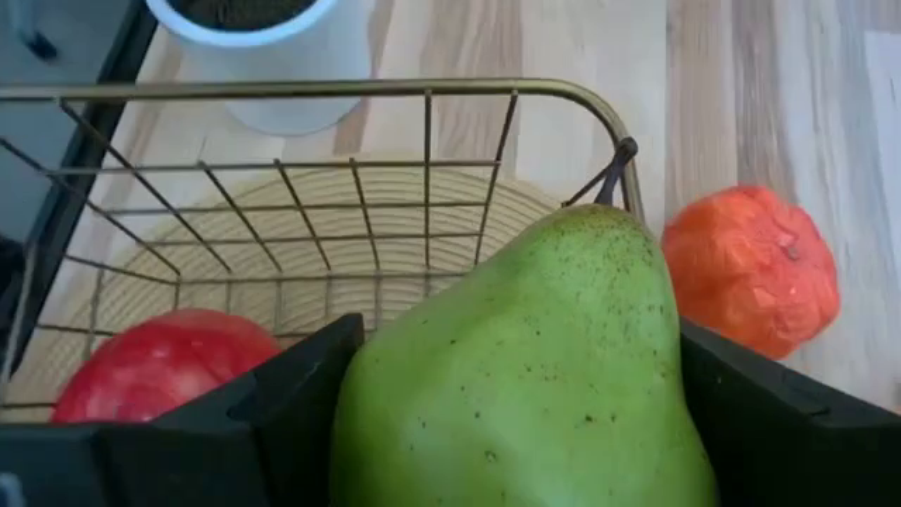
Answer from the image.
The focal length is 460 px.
Fingertips to the green speckled fruit at pixel (x=521, y=351), what's the distance?
[1] 4.2 centimeters [2] 6.3 centimeters
Answer:
1
